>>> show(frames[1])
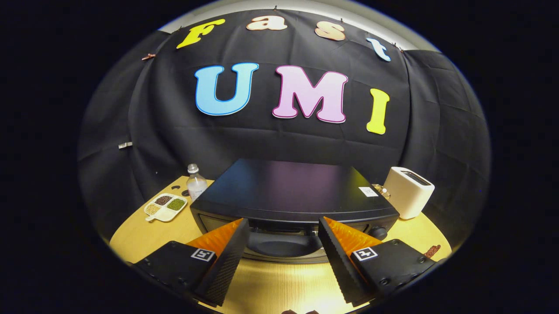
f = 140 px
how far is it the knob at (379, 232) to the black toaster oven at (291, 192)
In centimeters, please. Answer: approx. 17 cm
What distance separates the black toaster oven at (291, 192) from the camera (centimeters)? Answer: approx. 23 cm
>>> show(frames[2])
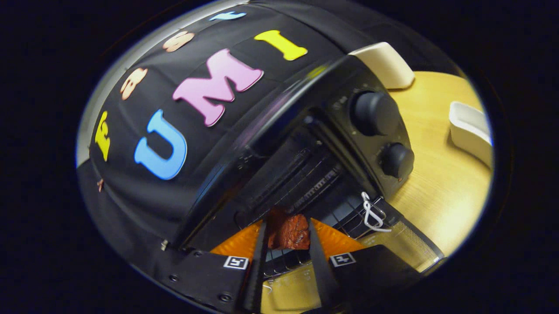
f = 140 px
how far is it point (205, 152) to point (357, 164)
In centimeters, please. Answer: approx. 63 cm
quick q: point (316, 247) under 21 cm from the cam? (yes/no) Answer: yes
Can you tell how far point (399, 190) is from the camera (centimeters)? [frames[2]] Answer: approx. 14 cm
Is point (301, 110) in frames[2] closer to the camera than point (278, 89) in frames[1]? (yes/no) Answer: yes
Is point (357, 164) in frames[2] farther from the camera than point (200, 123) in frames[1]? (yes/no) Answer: no
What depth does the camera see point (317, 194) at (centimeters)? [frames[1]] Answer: approx. 22 cm
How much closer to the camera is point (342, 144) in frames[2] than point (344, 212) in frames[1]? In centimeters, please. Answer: 9 cm
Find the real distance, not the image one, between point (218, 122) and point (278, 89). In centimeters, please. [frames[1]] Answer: approx. 33 cm
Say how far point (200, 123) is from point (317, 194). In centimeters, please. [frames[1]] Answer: approx. 64 cm
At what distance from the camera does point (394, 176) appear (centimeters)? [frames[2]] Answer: approx. 10 cm
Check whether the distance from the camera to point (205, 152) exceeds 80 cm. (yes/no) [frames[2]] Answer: no
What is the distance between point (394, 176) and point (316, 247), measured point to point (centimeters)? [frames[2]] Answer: approx. 10 cm
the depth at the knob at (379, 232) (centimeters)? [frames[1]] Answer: approx. 16 cm
